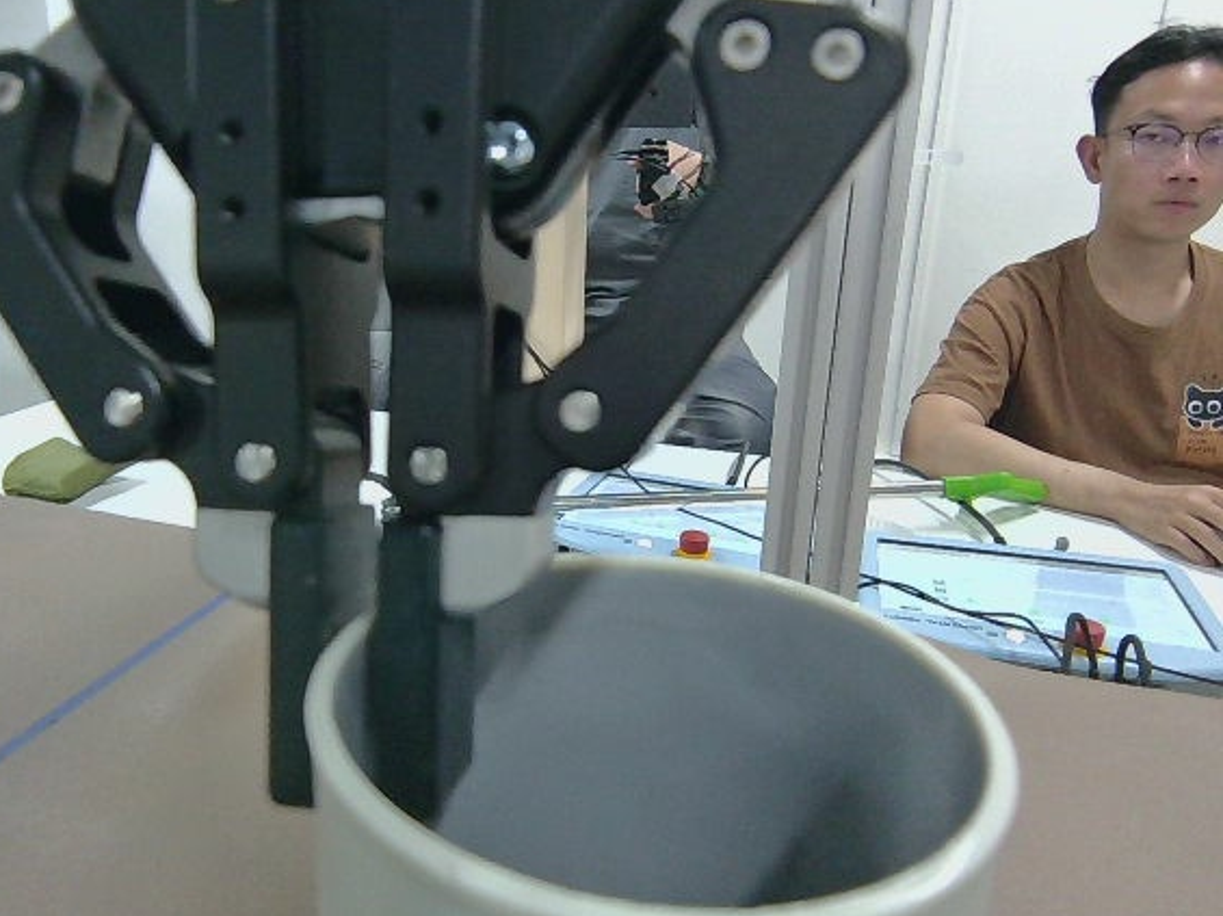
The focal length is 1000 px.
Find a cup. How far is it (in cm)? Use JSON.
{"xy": [726, 765], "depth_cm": 15.6}
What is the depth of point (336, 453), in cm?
13.5
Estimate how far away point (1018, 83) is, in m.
2.240
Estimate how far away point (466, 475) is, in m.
0.119
